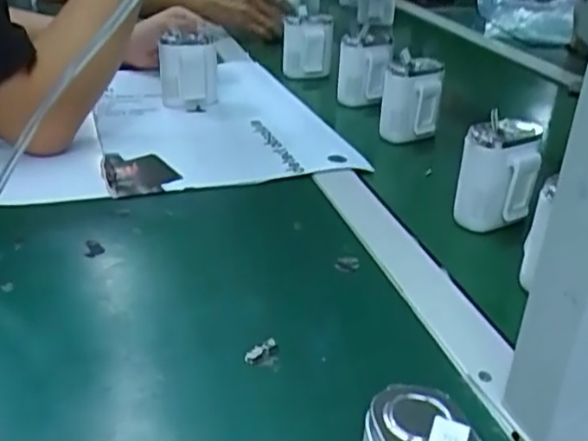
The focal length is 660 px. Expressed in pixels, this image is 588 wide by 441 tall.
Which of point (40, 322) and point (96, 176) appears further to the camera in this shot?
point (96, 176)

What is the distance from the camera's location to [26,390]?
37.5 cm

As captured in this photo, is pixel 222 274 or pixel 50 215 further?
pixel 50 215

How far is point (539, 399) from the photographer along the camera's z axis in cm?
33.7

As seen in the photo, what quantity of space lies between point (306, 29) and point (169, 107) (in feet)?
0.69

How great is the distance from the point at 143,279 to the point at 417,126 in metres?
0.37

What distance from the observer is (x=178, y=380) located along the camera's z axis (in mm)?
382

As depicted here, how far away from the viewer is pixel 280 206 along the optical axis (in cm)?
57.7

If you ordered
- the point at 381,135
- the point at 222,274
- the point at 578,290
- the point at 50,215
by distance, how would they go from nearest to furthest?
the point at 578,290 < the point at 222,274 < the point at 50,215 < the point at 381,135

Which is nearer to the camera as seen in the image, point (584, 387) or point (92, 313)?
point (584, 387)

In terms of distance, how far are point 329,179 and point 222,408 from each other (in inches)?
12.68

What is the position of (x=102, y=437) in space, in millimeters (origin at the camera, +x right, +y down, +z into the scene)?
(-99, 112, 339)

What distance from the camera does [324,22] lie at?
2.816ft

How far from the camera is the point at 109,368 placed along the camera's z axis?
38.9cm

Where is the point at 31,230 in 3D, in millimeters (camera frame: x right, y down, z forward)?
(-214, 8, 535)

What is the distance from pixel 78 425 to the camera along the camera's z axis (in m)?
0.35

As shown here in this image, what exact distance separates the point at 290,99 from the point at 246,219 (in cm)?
28.4

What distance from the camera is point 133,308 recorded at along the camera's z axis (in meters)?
0.44

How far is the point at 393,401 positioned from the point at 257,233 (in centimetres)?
27.8

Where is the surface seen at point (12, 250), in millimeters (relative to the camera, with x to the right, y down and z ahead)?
(-214, 23, 498)

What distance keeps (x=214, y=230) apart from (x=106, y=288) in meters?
0.10

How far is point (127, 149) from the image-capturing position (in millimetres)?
654

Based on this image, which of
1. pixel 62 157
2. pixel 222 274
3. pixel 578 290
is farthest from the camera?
pixel 62 157
